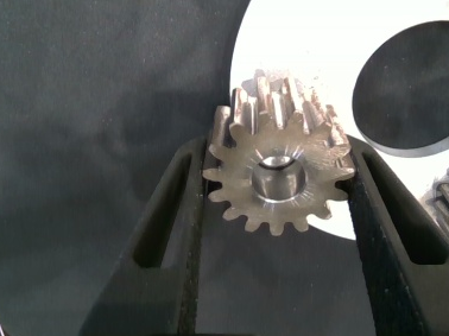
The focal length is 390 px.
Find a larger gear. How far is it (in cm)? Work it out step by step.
Position in the image: (280, 146)
Opposite edges: (211, 141), (353, 172)
Apparent span = √((353 − 211)² + (172 − 141)²) = 145 px
Physical span ≈ 3.9 cm
Distance from the camera = focal length × physical span ÷ apparent span = 390 × 3.9 ÷ 145 = 10.5 cm
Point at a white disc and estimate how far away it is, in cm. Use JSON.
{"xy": [339, 0], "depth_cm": 12.5}
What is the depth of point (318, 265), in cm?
19.3
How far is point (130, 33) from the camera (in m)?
0.141
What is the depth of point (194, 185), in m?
0.099
